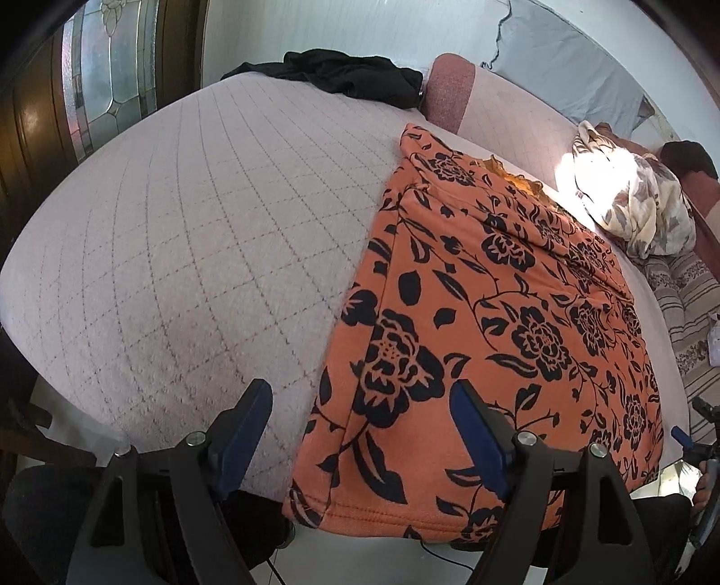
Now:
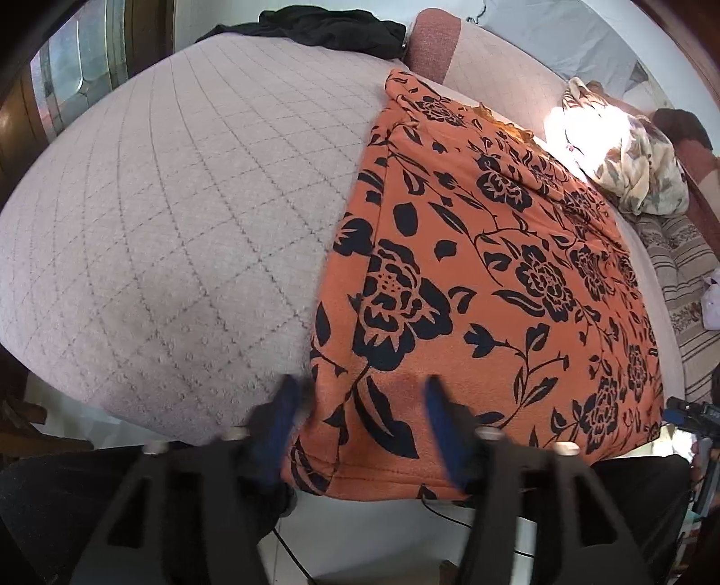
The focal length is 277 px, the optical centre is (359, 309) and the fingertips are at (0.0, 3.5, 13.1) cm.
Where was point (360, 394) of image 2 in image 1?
[360, 447]
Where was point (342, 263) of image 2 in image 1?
[347, 333]
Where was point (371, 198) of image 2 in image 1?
[378, 268]
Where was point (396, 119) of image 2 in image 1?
[408, 181]
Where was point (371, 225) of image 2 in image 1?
[376, 296]
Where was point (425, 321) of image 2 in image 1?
[419, 385]
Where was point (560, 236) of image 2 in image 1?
[560, 294]
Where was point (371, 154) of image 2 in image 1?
[382, 221]
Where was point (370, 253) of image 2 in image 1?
[374, 323]
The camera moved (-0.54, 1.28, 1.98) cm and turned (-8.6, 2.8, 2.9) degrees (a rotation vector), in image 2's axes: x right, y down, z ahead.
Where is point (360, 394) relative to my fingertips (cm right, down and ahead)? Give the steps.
Match in image 1: (360, 447)
Lens distortion: small
With the camera's turn undone = (360, 447) rotated by (8.6, -2.8, -2.9) degrees = (352, 399)
Parallax in x = 352 - 360 = -8 px, too small to triangulate
Depth: about 12.6 cm
Right of the camera = (x - centre x) * depth / focal length = (360 - 359) * 12.6 / 277 = 0.0 cm
Down from the camera = (y - centre y) * depth / focal length = (394 - 309) * 12.6 / 277 = 3.9 cm
Offset = (right, down, depth) - fingertips = (0.0, 3.9, 12.6) - (0.0, 3.5, 13.1) = (0.0, 0.4, -0.5) cm
Would the fingertips close on that exact spot? yes
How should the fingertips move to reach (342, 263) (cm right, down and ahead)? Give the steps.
Match in image 1: (347, 333)
Lens distortion: small
With the camera's turn undone = (347, 333) rotated by (8.6, -2.8, -2.9) degrees = (334, 292)
Parallax in y = 292 - 263 = 29 px
Pixels from centre = 292 - 309 = -17 px
Depth = (focal length * move down - pixels from centre * move ahead) / parallax = (277 * 1.28 - (-17) * 1.98) / 29 = (354.56 - (-33.66)) / 29 = 388.22 / 29 = 13.4 cm
Right of the camera = (x - centre x) * depth / focal length = (342 - 359) * 13.4 / 277 = -0.8 cm
Down from the camera = (y - centre y) * depth / focal length = (263 - 309) * 13.4 / 277 = -2.2 cm
Offset = (right, down, depth) - fingertips = (-0.8, -2.2, 13.4) - (0.0, 3.5, 13.1) = (-0.8, -5.7, 0.3) cm
Would the fingertips close on that exact spot? no
